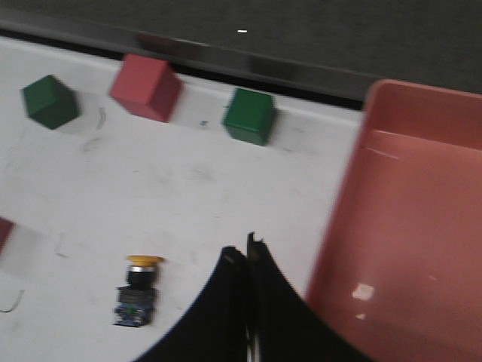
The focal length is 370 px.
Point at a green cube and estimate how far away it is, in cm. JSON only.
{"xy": [50, 103], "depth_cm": 48.9}
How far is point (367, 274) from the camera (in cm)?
38.9
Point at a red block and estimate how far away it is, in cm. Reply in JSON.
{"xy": [146, 87], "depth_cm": 44.9}
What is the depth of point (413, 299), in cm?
37.4
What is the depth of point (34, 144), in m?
0.54
